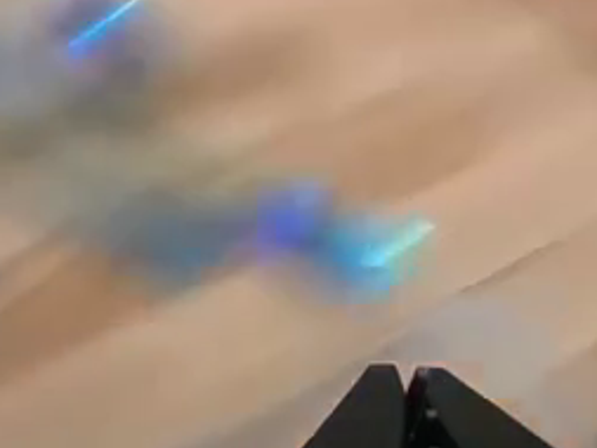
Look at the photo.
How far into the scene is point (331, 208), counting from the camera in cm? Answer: 30.7 centimeters
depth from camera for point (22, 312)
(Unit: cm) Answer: 27.0 centimeters
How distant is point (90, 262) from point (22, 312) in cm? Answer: 2.9 centimeters
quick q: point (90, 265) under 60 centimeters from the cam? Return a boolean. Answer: true
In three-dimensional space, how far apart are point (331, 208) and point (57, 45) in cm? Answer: 12.0 centimeters
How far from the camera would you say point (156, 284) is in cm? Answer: 28.3 centimeters
